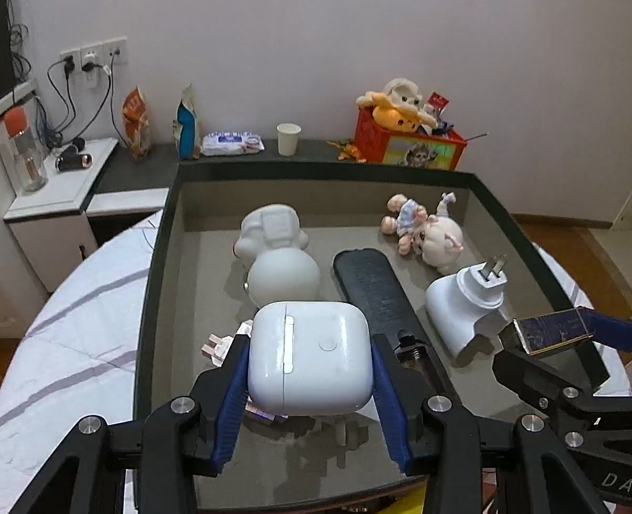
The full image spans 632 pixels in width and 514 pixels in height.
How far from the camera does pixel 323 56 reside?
904mm

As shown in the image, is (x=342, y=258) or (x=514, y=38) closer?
(x=342, y=258)

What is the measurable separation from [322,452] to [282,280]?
0.340 ft

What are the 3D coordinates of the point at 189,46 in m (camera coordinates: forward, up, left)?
(0.784, 0.645, 0.381)

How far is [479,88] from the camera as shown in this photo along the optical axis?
41.70 inches

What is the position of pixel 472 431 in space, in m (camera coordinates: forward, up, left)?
(0.063, -0.042, -0.038)

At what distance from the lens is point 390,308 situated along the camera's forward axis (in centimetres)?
21.6

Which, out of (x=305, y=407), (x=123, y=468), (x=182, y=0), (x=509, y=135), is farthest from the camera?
(x=509, y=135)

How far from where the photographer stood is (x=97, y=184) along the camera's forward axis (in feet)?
2.547

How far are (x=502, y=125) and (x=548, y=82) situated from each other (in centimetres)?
35.6

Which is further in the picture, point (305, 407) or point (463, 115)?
point (463, 115)

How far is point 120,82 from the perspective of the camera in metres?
0.790

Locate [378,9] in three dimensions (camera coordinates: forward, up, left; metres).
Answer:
(0.807, 0.798, -0.208)

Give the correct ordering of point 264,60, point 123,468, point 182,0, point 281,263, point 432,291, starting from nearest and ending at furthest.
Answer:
1. point 123,468
2. point 281,263
3. point 432,291
4. point 182,0
5. point 264,60

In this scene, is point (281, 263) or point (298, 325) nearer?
point (298, 325)

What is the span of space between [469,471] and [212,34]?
1077 mm

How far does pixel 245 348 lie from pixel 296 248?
0.362 feet

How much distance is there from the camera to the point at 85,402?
0.146 m

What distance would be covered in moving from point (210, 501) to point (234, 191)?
0.223 meters

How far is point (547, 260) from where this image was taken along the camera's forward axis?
1.005 ft

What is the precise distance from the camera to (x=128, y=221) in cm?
76.5

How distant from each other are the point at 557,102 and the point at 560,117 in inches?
4.38

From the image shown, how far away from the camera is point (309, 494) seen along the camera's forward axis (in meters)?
0.137
